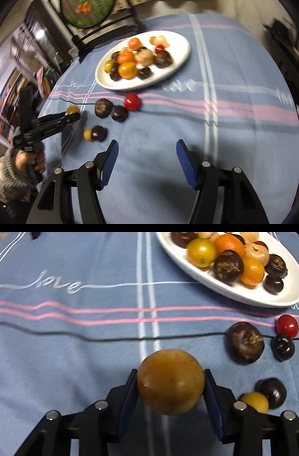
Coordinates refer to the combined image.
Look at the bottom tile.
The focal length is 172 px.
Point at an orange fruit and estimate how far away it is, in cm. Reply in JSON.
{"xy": [170, 381], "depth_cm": 9.6}
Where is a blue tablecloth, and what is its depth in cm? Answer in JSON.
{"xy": [72, 347], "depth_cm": 14.3}
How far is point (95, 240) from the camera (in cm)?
22.8
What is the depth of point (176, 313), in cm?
18.0
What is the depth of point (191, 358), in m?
0.110
